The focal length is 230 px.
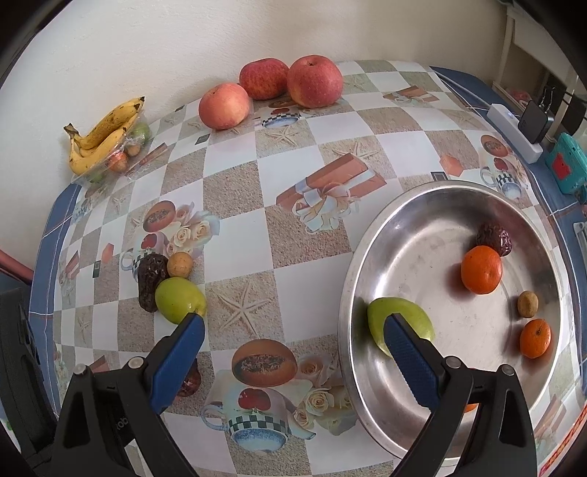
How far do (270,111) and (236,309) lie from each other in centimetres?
26.8

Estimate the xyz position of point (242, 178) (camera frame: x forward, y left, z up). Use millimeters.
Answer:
(225, 52, 77)

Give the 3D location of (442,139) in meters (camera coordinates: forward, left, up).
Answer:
(0.200, -0.180, 0.135)

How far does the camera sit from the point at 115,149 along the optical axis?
0.259m

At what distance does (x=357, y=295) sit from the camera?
141 mm

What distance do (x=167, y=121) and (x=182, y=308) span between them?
0.387 m

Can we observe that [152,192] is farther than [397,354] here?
Yes

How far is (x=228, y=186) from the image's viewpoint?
227mm

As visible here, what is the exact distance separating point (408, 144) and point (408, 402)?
0.821 feet

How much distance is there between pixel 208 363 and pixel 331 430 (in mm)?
116

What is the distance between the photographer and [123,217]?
0.828 feet

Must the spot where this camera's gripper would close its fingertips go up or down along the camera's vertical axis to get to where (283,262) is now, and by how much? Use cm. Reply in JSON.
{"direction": "up", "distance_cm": 2.8}

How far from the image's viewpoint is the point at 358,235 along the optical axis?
186 mm

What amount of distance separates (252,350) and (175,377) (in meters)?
0.099

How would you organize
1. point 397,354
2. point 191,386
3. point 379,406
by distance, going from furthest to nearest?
point 191,386 → point 379,406 → point 397,354

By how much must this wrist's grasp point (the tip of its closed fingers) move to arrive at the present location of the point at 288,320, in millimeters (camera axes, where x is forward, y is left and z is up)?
(42, 4, -17)

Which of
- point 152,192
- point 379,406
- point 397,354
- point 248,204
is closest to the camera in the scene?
point 397,354

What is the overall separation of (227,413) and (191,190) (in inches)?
9.22

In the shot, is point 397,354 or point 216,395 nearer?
point 397,354

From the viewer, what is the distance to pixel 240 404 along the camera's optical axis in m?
0.149

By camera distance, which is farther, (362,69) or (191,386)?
(362,69)

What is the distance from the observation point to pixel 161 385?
0.060 m

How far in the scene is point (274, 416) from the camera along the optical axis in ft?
0.466

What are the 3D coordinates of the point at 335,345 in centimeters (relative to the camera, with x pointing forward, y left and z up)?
(15.7, -3.2, -7.0)

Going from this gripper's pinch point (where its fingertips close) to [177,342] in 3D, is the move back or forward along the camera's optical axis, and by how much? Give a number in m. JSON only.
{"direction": "back", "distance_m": 0.049}

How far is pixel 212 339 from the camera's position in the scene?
0.572 ft

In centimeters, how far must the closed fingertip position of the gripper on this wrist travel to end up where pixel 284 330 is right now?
4.7
